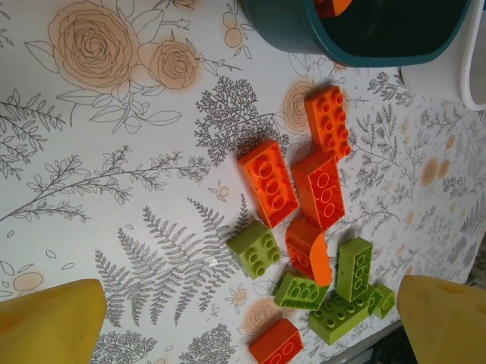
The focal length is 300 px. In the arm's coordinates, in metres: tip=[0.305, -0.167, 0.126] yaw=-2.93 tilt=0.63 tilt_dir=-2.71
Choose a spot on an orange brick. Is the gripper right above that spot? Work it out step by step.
Orange brick: pixel (262, 167)
Where the gripper would land: (144, 193)
Offset right in the image ~ 0.084 m
Offset up in the image ~ 0.004 m
Image right, in the arm's axes = (cos(yaw), sin(yaw)) = (cos(-2.93), sin(-2.93)) = (-0.978, -0.210)
Image up, in the arm's axes = (-sin(yaw), cos(yaw)) = (0.210, -0.978)
Move = offset right * image right + offset up * image up = 0.084 * (-0.978, -0.210) + 0.004 * (0.210, -0.978) = (-0.081, -0.022) m
Goal = tip + move = (0.305, -0.167) + (-0.081, -0.022) = (0.224, -0.189) m
Length of the move = sqrt((-0.081)**2 + (-0.022)**2) = 0.084 m
Lined up (within 0.02 m)? 0.084 >= 0.02, so no
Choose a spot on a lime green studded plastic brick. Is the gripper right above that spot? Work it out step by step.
Lime green studded plastic brick: pixel (257, 249)
Where the gripper would land: (144, 193)
Offset right in the image ~ 0.072 m
Offset up in the image ~ -0.057 m
Image right, in the arm's axes = (cos(yaw), sin(yaw)) = (cos(-2.93), sin(-2.93)) = (-0.978, -0.210)
Image up, in the arm's axes = (-sin(yaw), cos(yaw)) = (0.210, -0.978)
Move = offset right * image right + offset up * image up = 0.072 * (-0.978, -0.210) + (-0.057) * (0.210, -0.978) = (-0.082, 0.041) m
Goal = tip + move = (0.305, -0.167) + (-0.082, 0.041) = (0.223, -0.126) m
Length of the move = sqrt((-0.082)**2 + 0.041**2) = 0.092 m
Lined up (within 0.02 m)? 0.092 >= 0.02, so no
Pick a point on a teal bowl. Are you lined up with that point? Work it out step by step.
Teal bowl: pixel (378, 33)
Where the gripper would land: (144, 193)
Offset right in the image ~ 0.194 m
Offset up in the image ~ 0.098 m
Image right, in the arm's axes = (cos(yaw), sin(yaw)) = (cos(-2.93), sin(-2.93)) = (-0.978, -0.210)
Image up, in the arm's axes = (-sin(yaw), cos(yaw)) = (0.210, -0.978)
Move = offset right * image right + offset up * image up = 0.194 * (-0.978, -0.210) + 0.098 * (0.210, -0.978) = (-0.169, -0.137) m
Goal = tip + move = (0.305, -0.167) + (-0.169, -0.137) = (0.136, -0.304) m
Length of the move = sqrt((-0.169)**2 + (-0.137)**2) = 0.218 m
Lined up (within 0.02 m)? 0.218 >= 0.02, so no
